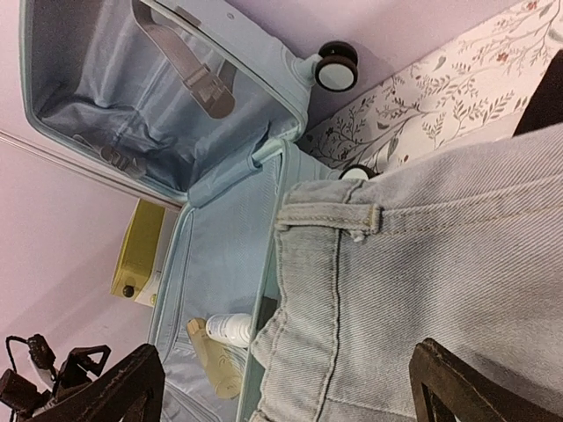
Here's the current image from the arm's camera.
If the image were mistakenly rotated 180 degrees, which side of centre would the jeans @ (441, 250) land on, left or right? left
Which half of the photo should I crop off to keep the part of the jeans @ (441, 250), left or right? left
